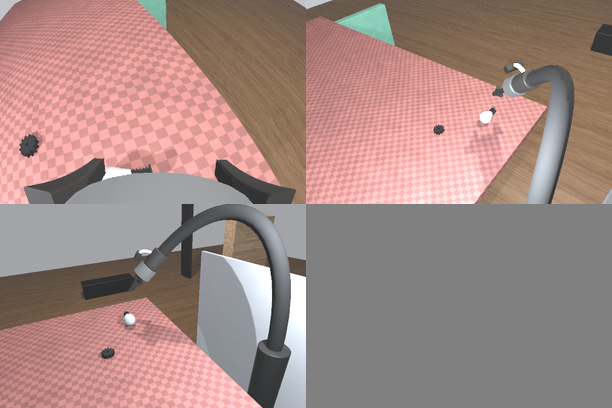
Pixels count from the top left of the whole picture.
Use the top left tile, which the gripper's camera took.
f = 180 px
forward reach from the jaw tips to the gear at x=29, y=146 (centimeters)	13.8
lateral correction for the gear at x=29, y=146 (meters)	left 0.237
